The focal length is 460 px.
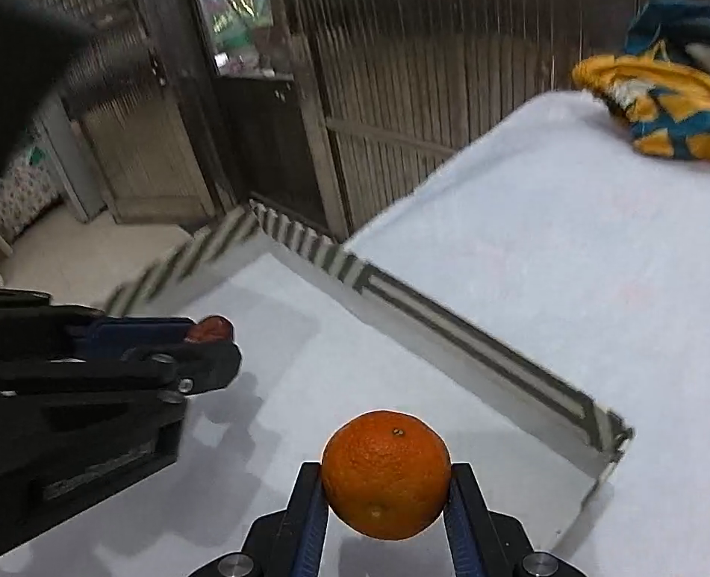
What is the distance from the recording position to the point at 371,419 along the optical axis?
0.368 feet

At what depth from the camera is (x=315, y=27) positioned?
2.945 feet

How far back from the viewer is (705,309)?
191 mm

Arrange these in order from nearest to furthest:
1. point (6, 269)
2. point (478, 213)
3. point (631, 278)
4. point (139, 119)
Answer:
point (631, 278), point (478, 213), point (139, 119), point (6, 269)

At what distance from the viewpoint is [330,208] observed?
1279 mm

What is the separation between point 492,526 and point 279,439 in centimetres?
11.3

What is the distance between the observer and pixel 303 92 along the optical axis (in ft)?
3.47

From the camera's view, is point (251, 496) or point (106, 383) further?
point (251, 496)

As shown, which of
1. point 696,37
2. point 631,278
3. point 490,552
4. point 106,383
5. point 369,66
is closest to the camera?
point 490,552

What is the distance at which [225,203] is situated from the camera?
192.2 centimetres

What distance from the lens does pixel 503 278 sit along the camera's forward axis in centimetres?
23.1

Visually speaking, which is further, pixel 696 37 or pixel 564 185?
pixel 696 37

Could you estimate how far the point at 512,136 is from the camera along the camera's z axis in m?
0.38

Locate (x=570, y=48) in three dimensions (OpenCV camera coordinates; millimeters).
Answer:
(289, -348, 531)

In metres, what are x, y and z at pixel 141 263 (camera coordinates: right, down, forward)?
(-0.946, -0.139, 1.898)

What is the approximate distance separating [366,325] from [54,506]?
166 millimetres

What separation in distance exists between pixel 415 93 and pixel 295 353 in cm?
74.0

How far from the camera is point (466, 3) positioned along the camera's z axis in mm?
611

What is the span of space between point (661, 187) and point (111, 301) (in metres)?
0.37

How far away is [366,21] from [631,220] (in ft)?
2.39

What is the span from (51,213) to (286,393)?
3.40m

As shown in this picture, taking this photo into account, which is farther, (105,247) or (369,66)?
(105,247)

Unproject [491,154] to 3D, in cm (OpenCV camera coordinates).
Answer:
(11.0, -11.4, 35.9)
